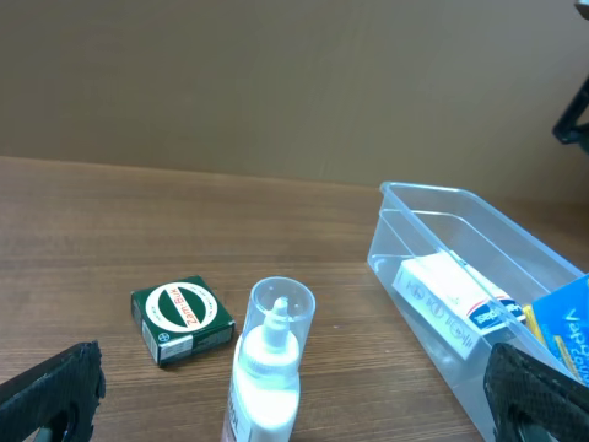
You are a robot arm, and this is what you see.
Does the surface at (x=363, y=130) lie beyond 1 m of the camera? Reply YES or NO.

NO

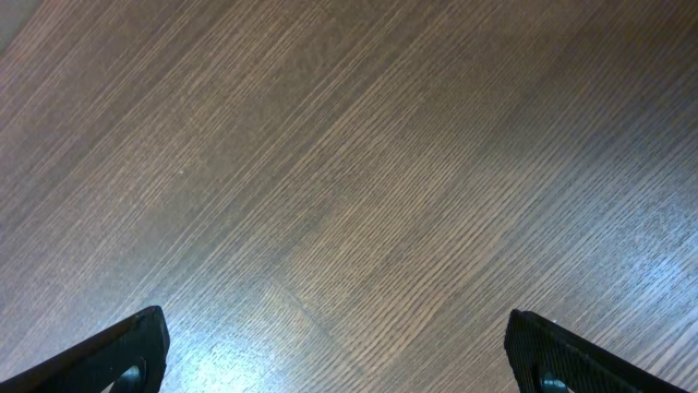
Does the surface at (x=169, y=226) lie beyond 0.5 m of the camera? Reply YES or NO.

NO

